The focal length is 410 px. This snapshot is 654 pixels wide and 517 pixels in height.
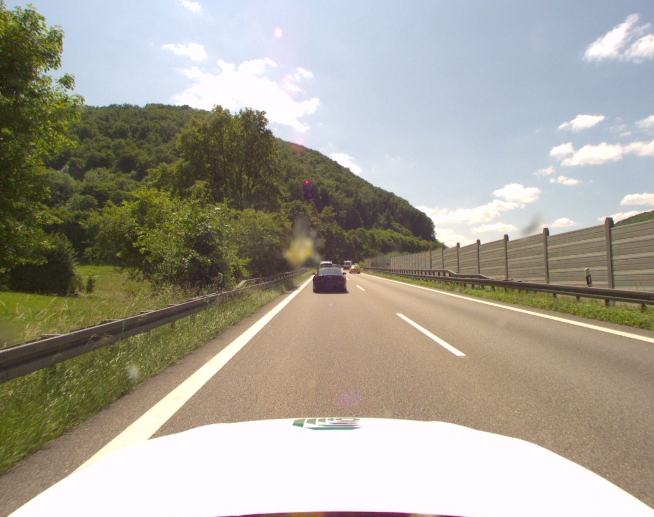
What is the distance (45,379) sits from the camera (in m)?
4.59

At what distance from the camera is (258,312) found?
13.3 meters

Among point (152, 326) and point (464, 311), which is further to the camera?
point (464, 311)

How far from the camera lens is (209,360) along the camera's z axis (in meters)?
6.58

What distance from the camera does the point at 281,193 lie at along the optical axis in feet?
108

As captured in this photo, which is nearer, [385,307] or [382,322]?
[382,322]

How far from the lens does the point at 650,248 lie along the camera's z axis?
12.3 metres

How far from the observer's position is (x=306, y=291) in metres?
23.7

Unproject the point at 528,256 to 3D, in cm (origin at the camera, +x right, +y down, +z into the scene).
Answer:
(954, -11, 1960)

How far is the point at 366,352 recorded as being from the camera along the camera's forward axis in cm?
712

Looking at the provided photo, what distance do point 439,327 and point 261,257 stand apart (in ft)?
60.4

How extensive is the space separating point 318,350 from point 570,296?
10.6m

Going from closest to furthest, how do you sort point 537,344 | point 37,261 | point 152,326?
point 152,326 → point 537,344 → point 37,261

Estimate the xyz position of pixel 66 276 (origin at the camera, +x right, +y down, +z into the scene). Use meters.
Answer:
(-33.51, 2.36, 52.28)

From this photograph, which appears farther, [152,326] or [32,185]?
[32,185]

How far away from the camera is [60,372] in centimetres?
469

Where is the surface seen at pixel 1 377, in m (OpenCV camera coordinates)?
(-3.02, 1.09, 3.75)

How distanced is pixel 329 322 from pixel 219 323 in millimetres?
2938

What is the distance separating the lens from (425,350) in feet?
24.0

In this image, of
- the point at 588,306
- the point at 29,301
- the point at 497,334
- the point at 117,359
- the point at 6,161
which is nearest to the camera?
the point at 117,359

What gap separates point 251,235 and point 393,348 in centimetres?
1846

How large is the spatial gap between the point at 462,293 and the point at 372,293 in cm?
456

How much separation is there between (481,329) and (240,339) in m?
5.41
